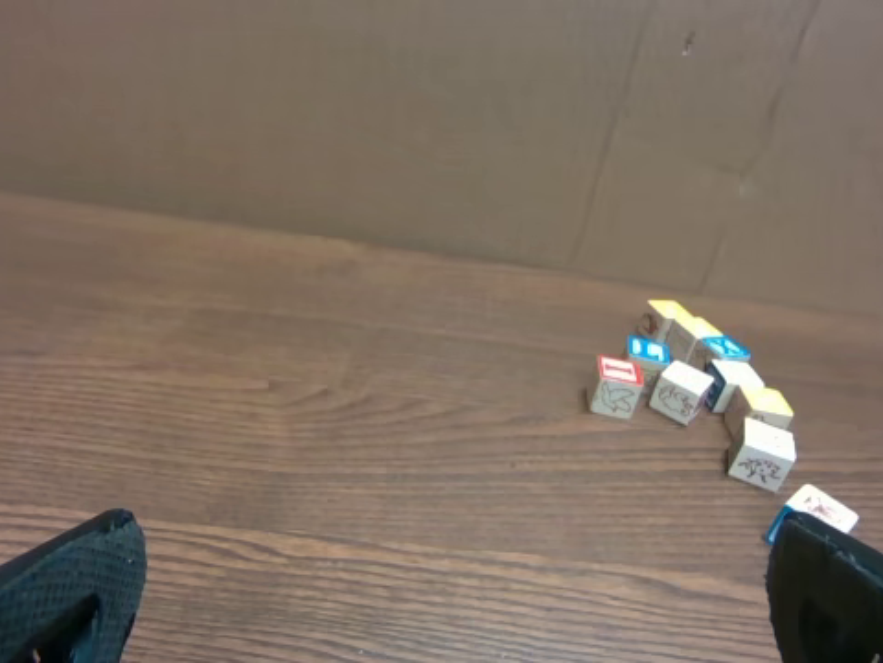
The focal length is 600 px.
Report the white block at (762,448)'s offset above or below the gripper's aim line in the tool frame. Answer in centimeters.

Down: 15 centimeters.

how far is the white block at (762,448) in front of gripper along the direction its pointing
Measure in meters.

Around 0.23 meters.

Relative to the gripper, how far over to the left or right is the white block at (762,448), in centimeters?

Right: 19 centimeters.

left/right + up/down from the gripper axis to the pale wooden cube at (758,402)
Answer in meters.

Right: 0.21 meters, down: 0.15 meters.

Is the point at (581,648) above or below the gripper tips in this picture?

Below.

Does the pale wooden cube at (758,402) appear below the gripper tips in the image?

No.

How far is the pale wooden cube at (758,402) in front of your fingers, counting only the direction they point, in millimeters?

Around 276 millimeters.

